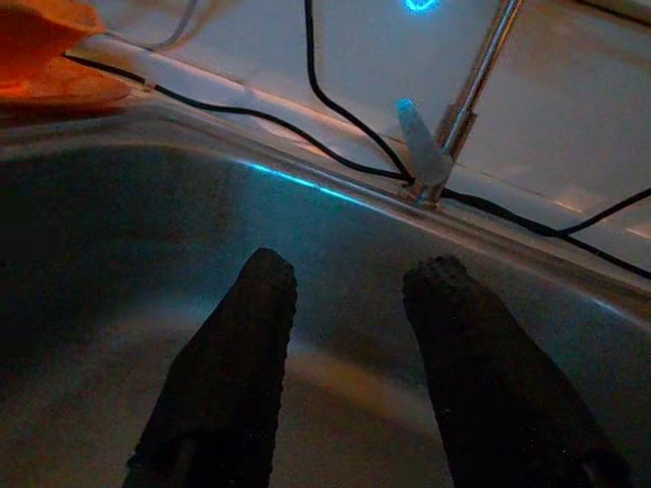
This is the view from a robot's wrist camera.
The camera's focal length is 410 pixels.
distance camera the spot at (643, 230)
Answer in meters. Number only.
0.388
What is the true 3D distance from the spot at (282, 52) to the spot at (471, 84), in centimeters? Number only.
18.0
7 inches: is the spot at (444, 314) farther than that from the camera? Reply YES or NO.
NO
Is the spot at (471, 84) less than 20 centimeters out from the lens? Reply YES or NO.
NO
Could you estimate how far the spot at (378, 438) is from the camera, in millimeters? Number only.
348
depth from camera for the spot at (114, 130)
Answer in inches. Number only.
11.6
